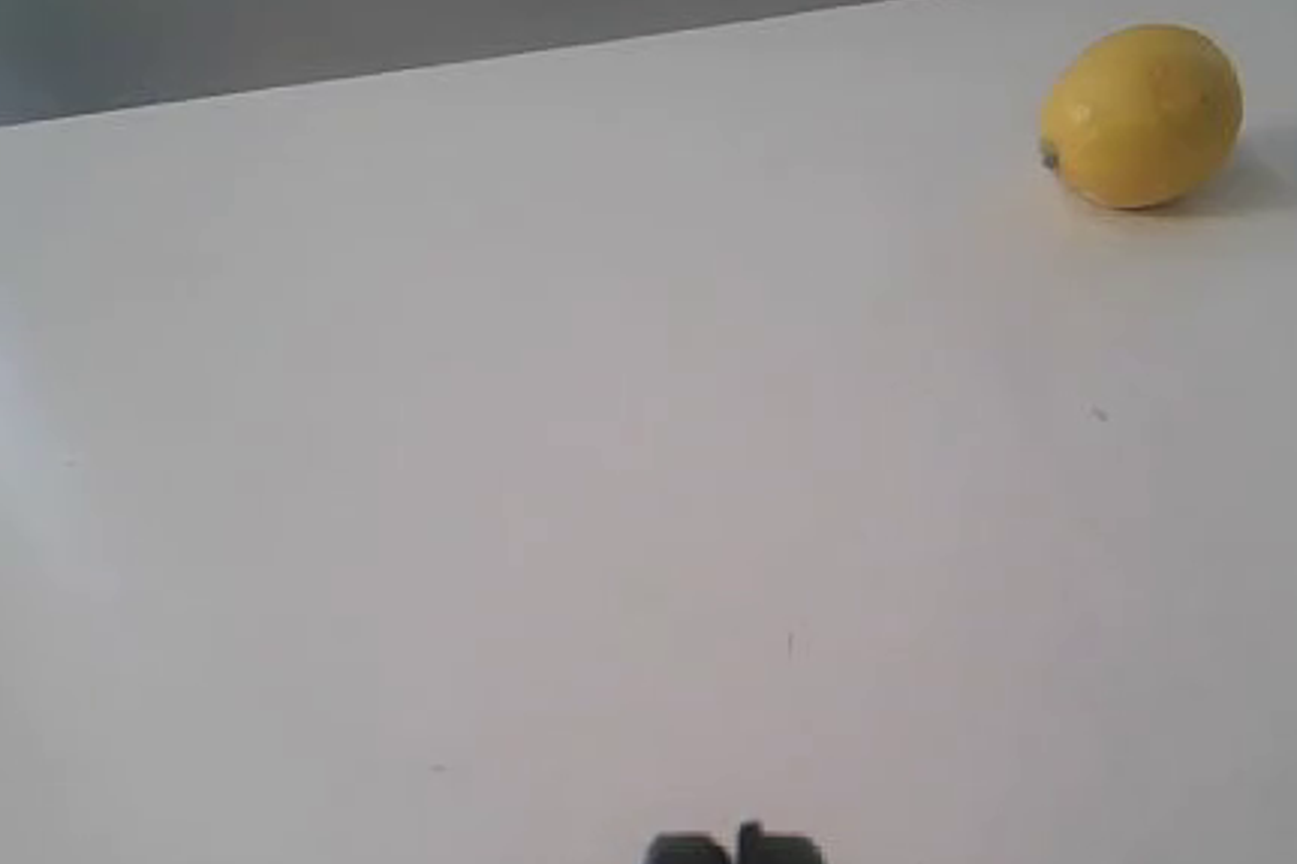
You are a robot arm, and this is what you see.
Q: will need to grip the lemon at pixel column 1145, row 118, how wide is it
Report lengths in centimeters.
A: ~6.2 cm.
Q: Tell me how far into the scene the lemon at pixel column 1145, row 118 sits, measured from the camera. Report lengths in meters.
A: ~0.463 m.
